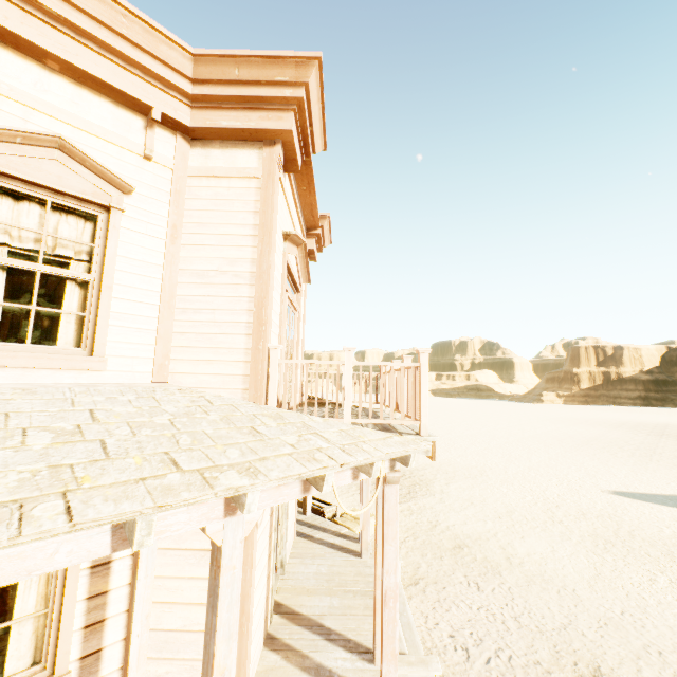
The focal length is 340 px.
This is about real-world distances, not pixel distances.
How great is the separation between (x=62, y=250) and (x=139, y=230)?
0.78m

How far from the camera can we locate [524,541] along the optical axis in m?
9.03

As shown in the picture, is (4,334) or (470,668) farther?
(4,334)

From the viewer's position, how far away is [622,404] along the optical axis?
74.6 meters

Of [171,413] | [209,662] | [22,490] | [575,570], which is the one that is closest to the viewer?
[22,490]

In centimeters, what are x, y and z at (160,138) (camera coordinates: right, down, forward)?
(-224, -251, 425)

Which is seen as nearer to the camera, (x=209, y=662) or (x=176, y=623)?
(x=209, y=662)

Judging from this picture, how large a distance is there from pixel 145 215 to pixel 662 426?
55.4 m

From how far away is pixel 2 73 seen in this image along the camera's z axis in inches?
128

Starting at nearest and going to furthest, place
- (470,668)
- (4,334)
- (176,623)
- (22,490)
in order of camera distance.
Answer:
(22,490) < (176,623) < (470,668) < (4,334)

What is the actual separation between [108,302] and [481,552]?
949 cm

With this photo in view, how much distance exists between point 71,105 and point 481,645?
9.11 meters

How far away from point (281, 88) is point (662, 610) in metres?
10.8

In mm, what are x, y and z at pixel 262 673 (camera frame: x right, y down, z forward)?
(-942, 4169, 4215)

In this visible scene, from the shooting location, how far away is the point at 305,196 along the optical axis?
661cm

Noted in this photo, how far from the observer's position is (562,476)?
51.9ft

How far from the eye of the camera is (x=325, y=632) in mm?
4941

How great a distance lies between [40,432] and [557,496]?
15.7m

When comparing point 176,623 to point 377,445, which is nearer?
point 377,445

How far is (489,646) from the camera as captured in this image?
5.32 metres

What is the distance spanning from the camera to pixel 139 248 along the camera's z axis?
399 centimetres

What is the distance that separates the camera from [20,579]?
1703 mm

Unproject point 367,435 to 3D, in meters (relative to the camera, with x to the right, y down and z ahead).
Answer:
(0.32, 1.08, 3.77)
